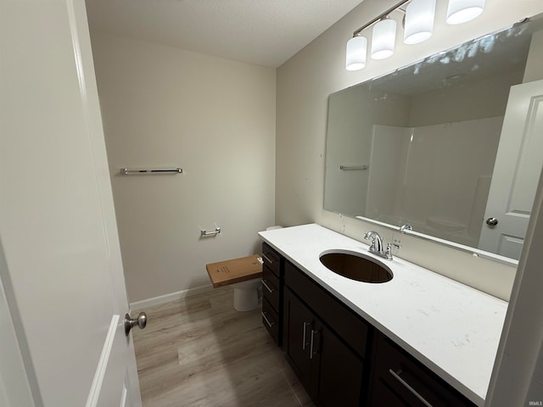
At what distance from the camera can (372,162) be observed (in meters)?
1.52

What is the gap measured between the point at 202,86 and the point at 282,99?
81 centimetres

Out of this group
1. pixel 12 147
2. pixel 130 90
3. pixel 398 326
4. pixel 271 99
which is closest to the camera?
pixel 12 147

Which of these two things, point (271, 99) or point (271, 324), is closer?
point (271, 324)

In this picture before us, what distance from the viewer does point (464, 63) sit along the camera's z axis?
1.00 m

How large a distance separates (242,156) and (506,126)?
1966 mm

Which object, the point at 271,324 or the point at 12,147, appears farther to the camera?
the point at 271,324

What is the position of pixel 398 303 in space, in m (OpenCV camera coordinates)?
(0.52, 0.41, 0.90)

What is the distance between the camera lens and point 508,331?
0.97ft

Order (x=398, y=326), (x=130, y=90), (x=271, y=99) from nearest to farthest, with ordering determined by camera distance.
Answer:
(x=398, y=326) < (x=130, y=90) < (x=271, y=99)

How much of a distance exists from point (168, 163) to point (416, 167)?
1.97 meters

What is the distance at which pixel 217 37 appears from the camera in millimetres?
1794

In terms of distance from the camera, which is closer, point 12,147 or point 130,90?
point 12,147

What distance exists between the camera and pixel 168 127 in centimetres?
201

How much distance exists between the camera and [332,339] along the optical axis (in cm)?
105

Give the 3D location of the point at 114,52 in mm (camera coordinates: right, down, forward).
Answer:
(-1257, -1202, 1758)

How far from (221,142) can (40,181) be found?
2023mm

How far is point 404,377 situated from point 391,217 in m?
0.87

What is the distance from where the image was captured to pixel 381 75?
1351 millimetres

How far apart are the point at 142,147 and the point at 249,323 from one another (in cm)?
184

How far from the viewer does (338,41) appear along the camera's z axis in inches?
63.2

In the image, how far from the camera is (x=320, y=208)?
1.96m

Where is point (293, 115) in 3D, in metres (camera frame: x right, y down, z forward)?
(0.22, -0.87, 2.19)
